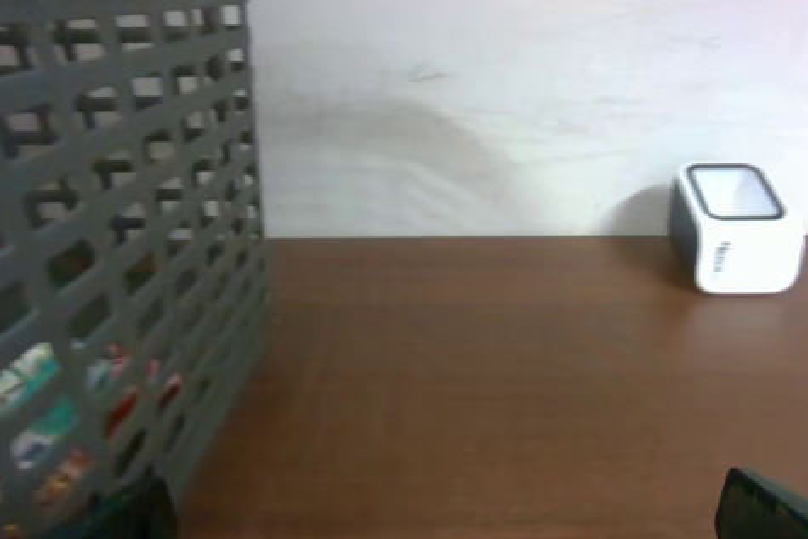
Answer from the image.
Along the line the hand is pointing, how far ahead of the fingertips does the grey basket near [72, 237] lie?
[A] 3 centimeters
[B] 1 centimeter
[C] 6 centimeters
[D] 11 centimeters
D
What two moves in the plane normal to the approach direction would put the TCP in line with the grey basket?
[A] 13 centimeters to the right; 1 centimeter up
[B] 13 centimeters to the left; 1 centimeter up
B
